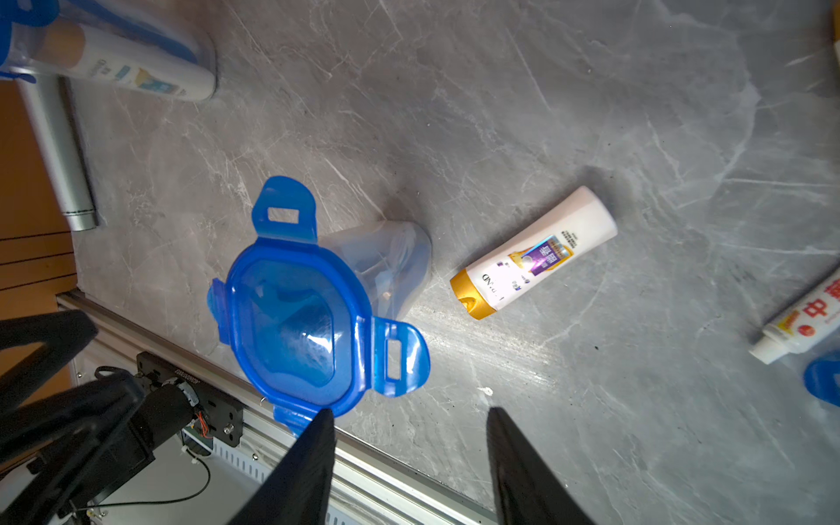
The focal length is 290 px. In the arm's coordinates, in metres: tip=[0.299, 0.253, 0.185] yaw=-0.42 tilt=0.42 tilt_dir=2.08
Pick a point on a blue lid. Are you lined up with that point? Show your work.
Blue lid: at (302, 330)
Going straight down, the gripper lands at: (436, 372)
Offset right in the image ≈ -0.063 m
Offset up in the image ≈ 0.009 m
Image right, in the arm's axes = (cos(yaw), sin(yaw)) = (cos(-0.42), sin(-0.42)) = (0.913, -0.408)
Image up, in the arm's axes = (-sin(yaw), cos(yaw)) = (0.408, 0.913)
Move = offset right × image right + offset up × image up = -0.063 × (0.913, -0.408) + 0.009 × (0.408, 0.913) = (-0.054, 0.034) m
Target = tip + move = (0.299, 0.253) + (-0.054, 0.034) = (0.245, 0.287) m
Distance to move = √((-0.054)² + 0.034²) = 0.064 m
Lined up (within 0.02 m)? 0.064 ≥ 0.02, so no
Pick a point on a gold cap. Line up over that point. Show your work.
Gold cap: at (465, 290)
Going straight down, the gripper lands at: (436, 372)
Offset right in the image ≈ -0.009 m (measured parallel to the ground, though from here the point appears right of the landing spot)
Offset up in the image ≈ -0.006 m (measured parallel to the ground, though from here the point appears above the landing spot)
Image right, in the arm's axes = (cos(yaw), sin(yaw)) = (cos(-0.42), sin(-0.42)) = (0.913, -0.408)
Image up, in the arm's axes = (-sin(yaw), cos(yaw)) = (0.408, 0.913)
Move = offset right × image right + offset up × image up = -0.009 × (0.913, -0.408) + (-0.006) × (0.408, 0.913) = (-0.011, -0.002) m
Target = tip + move = (0.299, 0.253) + (-0.011, -0.002) = (0.288, 0.251) m
Distance to move = √((-0.011)² + (-0.002)²) = 0.011 m
Lined up before the move (within 0.02 m)? 0.011 < 0.02, so yes
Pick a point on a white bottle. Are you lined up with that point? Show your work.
White bottle: at (579, 225)
Going straight down, the gripper lands at: (436, 372)
Offset right in the image ≈ 0.065 m
Offset up in the image ≈ 0.048 m
Image right, in the arm's axes = (cos(yaw), sin(yaw)) = (cos(-0.42), sin(-0.42)) = (0.913, -0.408)
Image up, in the arm's axes = (-sin(yaw), cos(yaw)) = (0.408, 0.913)
Move = offset right × image right + offset up × image up = 0.065 × (0.913, -0.408) + 0.048 × (0.408, 0.913) = (0.079, 0.017) m
Target = tip + move = (0.299, 0.253) + (0.079, 0.017) = (0.378, 0.270) m
Distance to move = √(0.079² + 0.017²) = 0.081 m
Lined up (within 0.02 m)? 0.081 ≥ 0.02, so no
